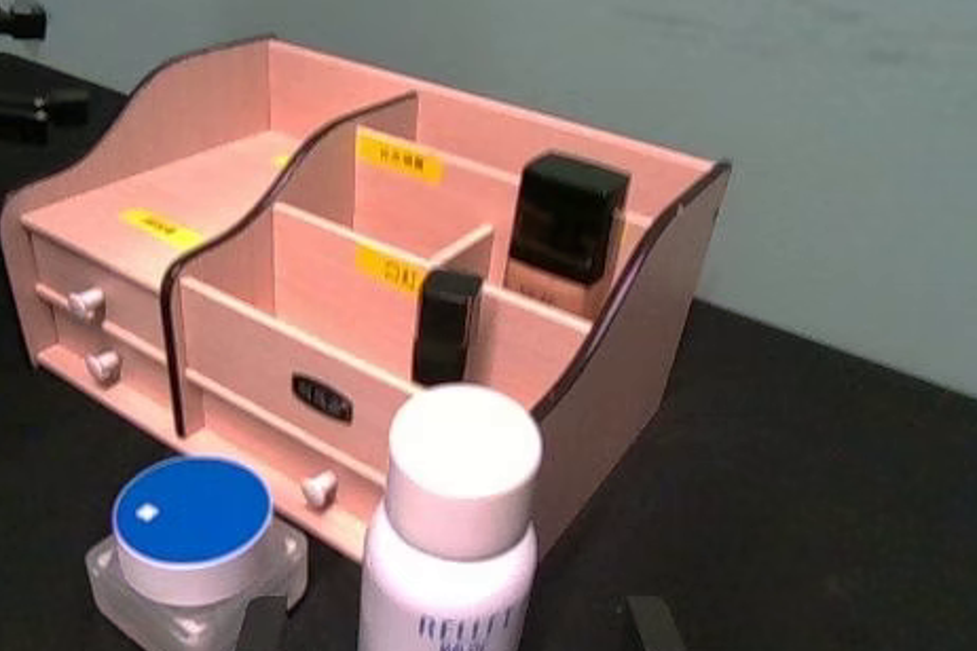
The width of the cap at (462,442) is 3.2 cm.
Straight-line distance, the cap at (462,442) to the bottle at (449,565): 2.8 cm.
The depth of the cap at (462,442) is 18.8 cm.
